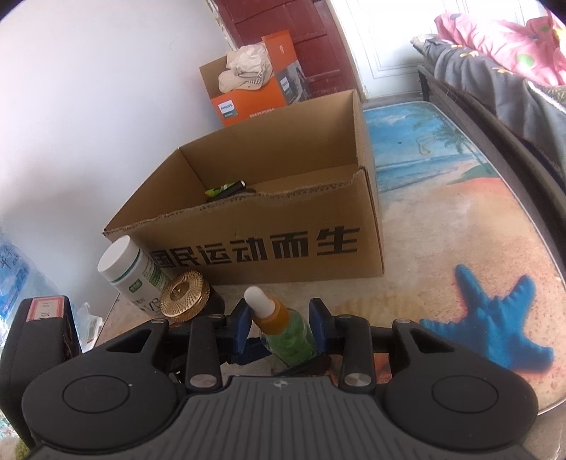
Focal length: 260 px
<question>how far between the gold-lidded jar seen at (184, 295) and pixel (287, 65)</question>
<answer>136.3 cm.</answer>
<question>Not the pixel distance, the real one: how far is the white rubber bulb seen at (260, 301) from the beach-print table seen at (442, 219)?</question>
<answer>21.4 cm.</answer>
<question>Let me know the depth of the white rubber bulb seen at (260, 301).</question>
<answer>12.3 cm.</answer>
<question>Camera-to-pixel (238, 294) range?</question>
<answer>27.3 cm.</answer>
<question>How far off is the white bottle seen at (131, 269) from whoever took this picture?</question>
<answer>22.8 cm.</answer>
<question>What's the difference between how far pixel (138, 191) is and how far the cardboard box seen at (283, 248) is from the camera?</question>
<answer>11.2 cm.</answer>
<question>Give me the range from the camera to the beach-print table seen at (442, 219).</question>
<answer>23.5 cm.</answer>
